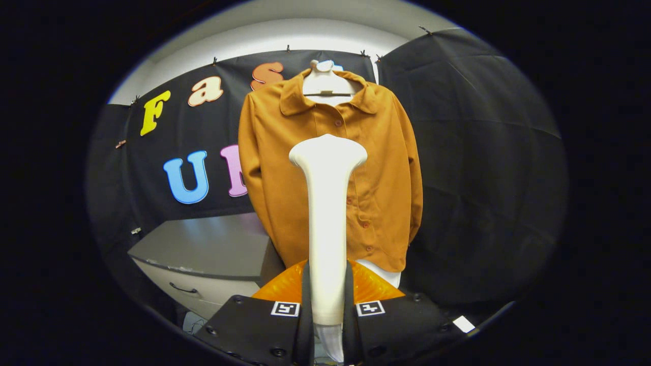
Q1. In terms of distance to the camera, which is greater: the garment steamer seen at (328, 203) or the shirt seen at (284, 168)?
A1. the shirt

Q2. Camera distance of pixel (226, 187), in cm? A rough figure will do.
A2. 79 centimeters

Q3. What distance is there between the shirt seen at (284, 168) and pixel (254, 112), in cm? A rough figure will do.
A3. 17 centimeters

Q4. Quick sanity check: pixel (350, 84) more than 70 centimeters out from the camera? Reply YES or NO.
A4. NO

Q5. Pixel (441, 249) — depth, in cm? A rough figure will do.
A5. 64 centimeters

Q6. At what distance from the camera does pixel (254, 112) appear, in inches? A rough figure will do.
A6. 12 inches

